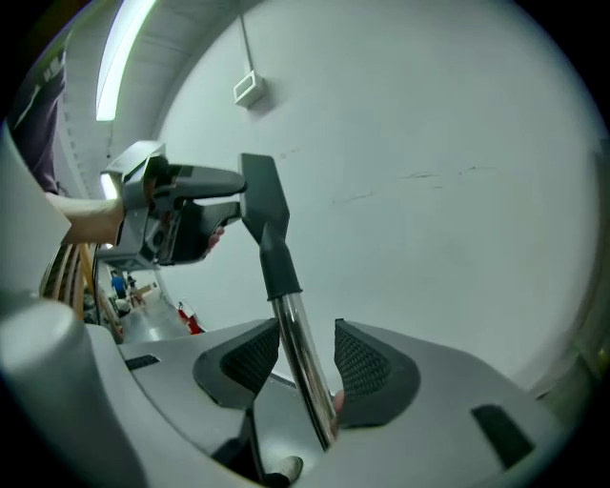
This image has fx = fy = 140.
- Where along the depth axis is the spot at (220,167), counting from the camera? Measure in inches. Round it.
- 18 in.
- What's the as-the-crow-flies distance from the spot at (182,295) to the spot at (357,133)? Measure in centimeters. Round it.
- 166 cm.
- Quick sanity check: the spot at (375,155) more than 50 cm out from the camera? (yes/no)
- No.
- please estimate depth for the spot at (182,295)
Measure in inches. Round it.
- 42 in.
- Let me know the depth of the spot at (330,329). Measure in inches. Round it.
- 16 in.
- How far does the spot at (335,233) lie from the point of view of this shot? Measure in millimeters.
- 320 mm.
